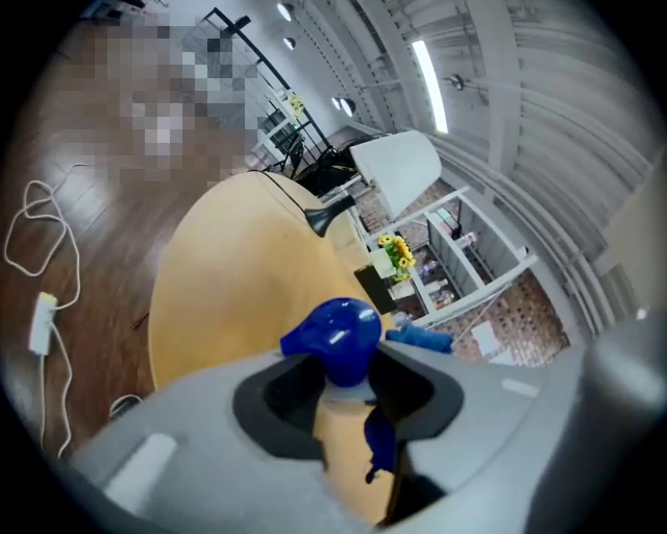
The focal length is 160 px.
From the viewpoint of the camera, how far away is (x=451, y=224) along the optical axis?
4.055ft

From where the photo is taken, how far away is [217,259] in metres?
0.139

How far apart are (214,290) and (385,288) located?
0.562m

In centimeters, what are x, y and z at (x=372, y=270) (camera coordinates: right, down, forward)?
(11.8, 2.2, 56.3)

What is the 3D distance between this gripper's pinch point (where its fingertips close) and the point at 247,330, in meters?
0.104

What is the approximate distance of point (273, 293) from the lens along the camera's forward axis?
193mm

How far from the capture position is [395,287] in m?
0.642

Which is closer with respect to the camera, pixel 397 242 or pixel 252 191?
pixel 252 191

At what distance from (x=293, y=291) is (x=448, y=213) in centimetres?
161.8

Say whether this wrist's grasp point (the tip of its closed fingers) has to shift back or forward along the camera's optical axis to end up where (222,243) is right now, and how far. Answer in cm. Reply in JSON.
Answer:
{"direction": "forward", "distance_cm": 4.2}

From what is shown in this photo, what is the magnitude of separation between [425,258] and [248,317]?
2013mm

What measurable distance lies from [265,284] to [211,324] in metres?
0.085

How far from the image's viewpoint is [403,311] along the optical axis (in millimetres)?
1628

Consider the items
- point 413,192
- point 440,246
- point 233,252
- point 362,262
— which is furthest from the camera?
point 440,246

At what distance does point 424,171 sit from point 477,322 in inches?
66.74

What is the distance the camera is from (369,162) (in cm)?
28.8

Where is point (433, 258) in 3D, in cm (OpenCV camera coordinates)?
(112.3, -7.7, 174.7)

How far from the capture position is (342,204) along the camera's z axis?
0.413 m

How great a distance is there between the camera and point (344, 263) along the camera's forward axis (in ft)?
1.674

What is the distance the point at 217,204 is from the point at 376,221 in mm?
2334

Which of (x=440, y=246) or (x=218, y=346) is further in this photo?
(x=440, y=246)

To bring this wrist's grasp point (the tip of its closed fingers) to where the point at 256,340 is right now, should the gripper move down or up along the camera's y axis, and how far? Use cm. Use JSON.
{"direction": "down", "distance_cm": 2.4}

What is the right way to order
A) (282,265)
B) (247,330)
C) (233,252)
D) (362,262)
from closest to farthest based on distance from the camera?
(247,330) → (233,252) → (282,265) → (362,262)

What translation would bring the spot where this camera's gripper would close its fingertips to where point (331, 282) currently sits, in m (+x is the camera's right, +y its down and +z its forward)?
(-0.027, -0.012, 0.259)

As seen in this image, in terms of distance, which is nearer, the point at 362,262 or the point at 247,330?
the point at 247,330

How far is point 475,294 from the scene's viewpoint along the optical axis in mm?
900

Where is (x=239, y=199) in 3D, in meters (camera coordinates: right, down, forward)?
(-0.152, -0.098, 0.203)
